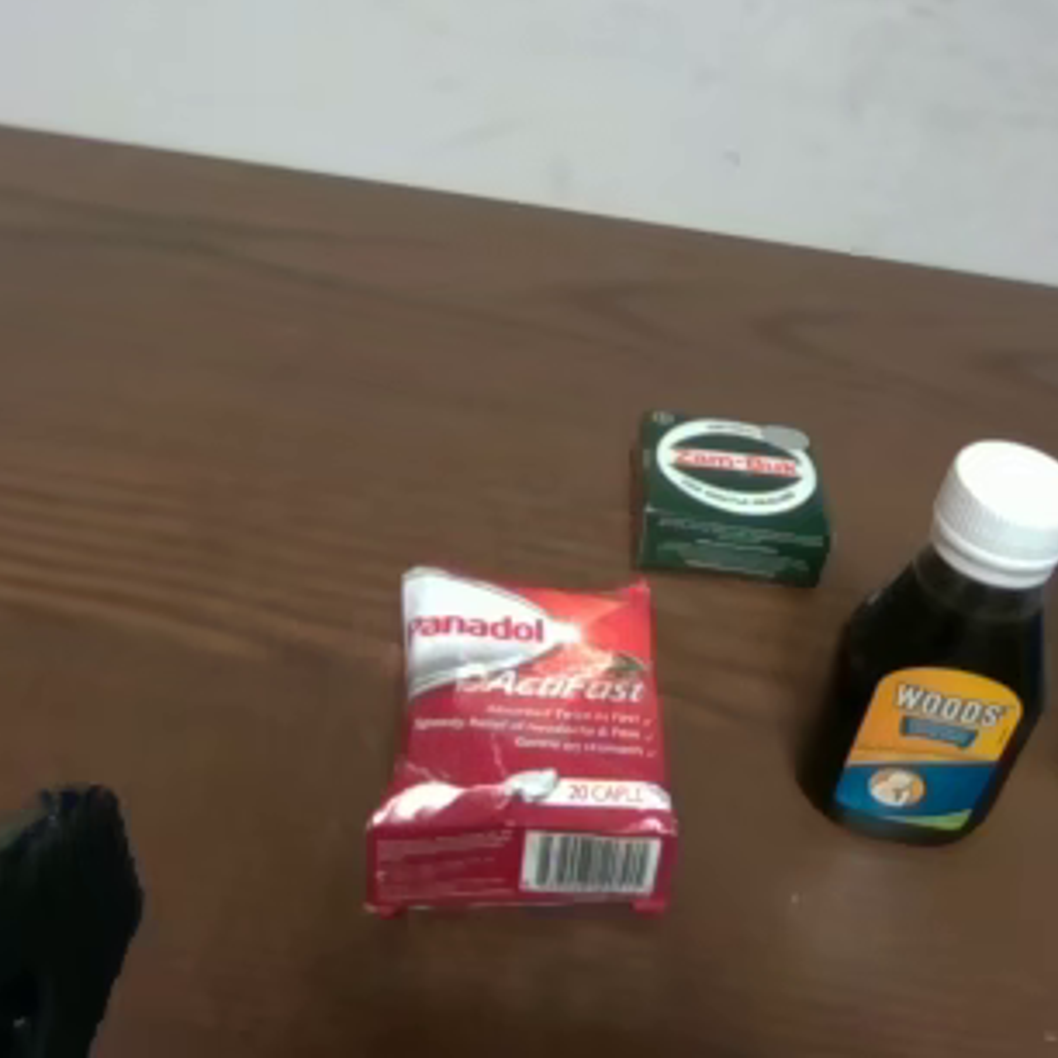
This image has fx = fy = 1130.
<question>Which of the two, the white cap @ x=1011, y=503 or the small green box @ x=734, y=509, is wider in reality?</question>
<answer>the small green box</answer>
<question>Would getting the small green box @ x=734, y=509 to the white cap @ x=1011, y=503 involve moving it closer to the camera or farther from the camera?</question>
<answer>closer</answer>
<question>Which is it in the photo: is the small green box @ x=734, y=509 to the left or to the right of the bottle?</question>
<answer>left</answer>
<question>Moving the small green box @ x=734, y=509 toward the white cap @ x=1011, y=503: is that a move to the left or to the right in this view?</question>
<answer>right</answer>
